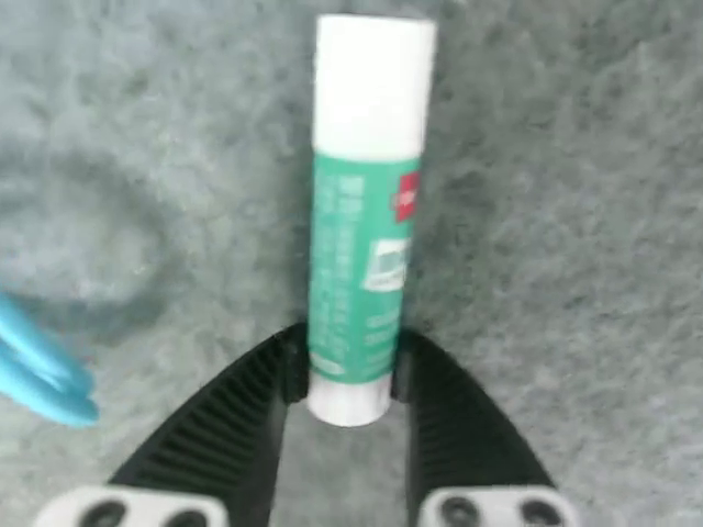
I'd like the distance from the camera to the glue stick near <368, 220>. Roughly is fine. 9 cm
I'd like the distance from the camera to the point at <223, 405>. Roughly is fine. 10 cm
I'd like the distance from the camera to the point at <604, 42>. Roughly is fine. 9 cm
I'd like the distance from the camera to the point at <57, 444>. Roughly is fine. 14 cm
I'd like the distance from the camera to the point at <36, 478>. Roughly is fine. 15 cm
